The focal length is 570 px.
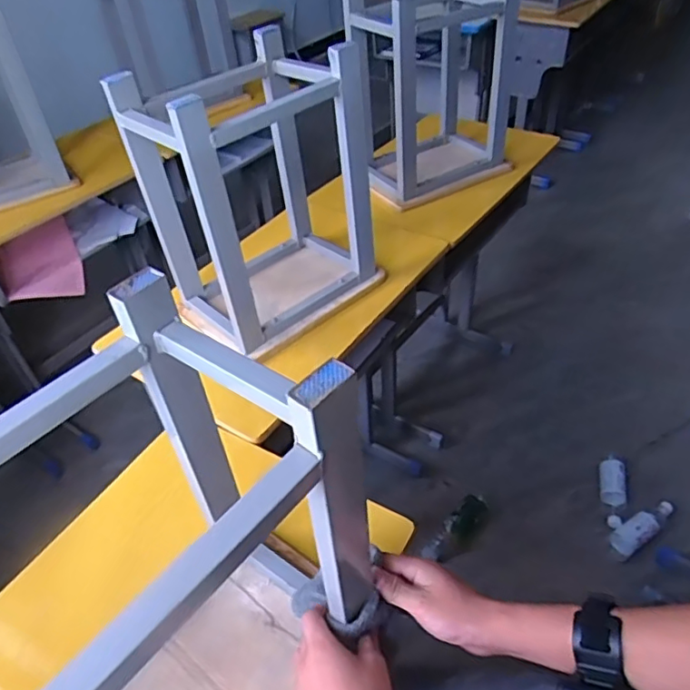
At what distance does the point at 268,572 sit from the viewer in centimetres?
64.4

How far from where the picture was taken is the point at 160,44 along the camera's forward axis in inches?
70.27

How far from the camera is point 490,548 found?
4.617 feet

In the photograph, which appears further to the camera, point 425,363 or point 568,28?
point 568,28

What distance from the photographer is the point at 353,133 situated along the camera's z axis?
2.983ft

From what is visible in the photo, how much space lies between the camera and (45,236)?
1545 mm

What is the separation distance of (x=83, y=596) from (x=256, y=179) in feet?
5.670

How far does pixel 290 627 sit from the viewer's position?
60.8cm

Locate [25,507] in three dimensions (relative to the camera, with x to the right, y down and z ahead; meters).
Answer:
(-0.950, 0.485, 1.696)

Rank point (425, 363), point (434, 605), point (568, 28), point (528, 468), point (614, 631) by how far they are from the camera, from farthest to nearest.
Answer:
point (568, 28), point (425, 363), point (528, 468), point (434, 605), point (614, 631)

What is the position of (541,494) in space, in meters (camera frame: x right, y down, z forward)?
(0.534, 0.405, 1.547)

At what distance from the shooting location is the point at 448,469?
1.624 m

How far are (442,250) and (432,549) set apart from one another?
2.389ft

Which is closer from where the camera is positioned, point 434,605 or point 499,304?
point 434,605

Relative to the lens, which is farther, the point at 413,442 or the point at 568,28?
the point at 568,28

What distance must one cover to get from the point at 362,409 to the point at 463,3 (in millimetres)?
1057

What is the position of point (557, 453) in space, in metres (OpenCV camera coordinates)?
(0.614, 0.313, 1.644)

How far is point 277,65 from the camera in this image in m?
0.936

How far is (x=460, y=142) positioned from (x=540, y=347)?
845 millimetres

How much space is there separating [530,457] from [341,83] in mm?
1198

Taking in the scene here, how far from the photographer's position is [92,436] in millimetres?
1806

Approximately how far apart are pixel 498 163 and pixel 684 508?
0.990 meters

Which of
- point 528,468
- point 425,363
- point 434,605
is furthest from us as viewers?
point 425,363
